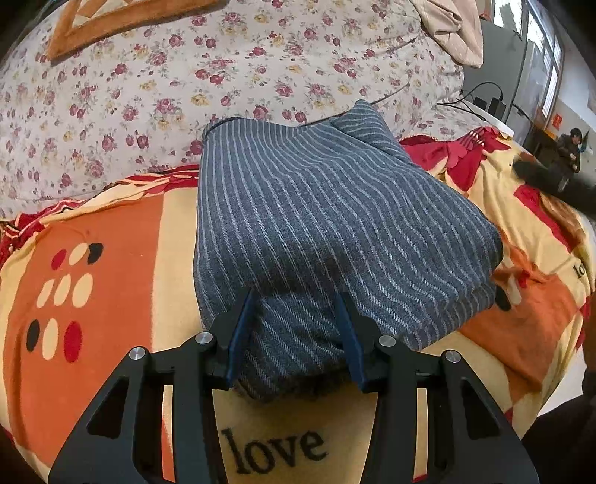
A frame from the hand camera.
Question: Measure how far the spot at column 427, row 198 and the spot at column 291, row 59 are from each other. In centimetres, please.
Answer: roughly 37.2 cm

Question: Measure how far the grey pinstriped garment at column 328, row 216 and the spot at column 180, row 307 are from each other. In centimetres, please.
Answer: roughly 11.9 cm

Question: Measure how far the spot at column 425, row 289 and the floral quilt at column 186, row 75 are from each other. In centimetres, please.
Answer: roughly 42.4 cm

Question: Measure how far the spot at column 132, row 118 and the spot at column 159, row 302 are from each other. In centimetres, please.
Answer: roughly 30.7 cm

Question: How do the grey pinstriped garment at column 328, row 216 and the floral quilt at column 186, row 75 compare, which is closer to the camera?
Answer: the grey pinstriped garment

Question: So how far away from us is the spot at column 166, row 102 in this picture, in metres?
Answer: roughly 0.267 m

